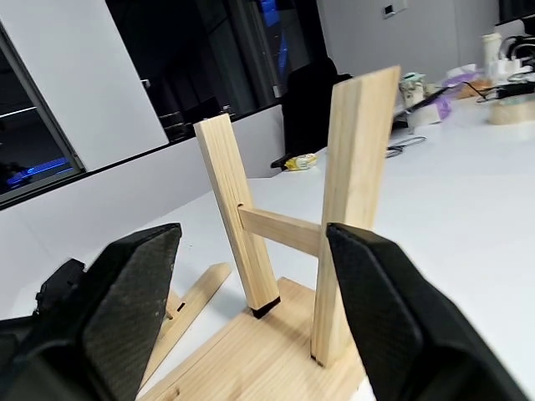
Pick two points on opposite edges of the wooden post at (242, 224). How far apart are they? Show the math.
True size ≈ 21.7 cm
Opposite edges: (210, 119), (268, 310)
Apparent size = √((268 − 210)² + (310 − 119)²) = 200 px
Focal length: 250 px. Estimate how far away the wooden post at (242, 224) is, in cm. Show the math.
Distance = focal length × true size / apparent size = 250 × 21.7 / 200 = 27.1 cm
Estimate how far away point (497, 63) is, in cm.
101.9
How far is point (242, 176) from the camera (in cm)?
27.5
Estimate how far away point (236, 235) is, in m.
0.274
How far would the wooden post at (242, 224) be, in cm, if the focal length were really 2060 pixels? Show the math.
Distance = focal length × true size / apparent size = 2060 × 21.7 / 200 = 223.5 cm
